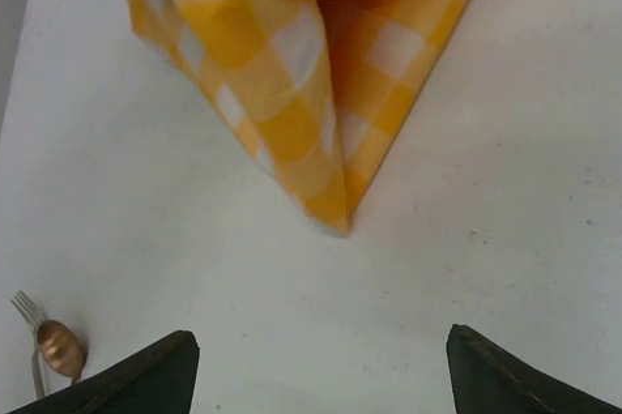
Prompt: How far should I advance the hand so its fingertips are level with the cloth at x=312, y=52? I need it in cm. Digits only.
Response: 13.1

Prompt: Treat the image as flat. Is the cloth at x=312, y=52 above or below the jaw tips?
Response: above

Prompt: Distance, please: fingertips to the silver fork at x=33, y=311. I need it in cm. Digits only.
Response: 43.5

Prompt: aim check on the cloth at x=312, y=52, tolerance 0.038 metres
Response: yes

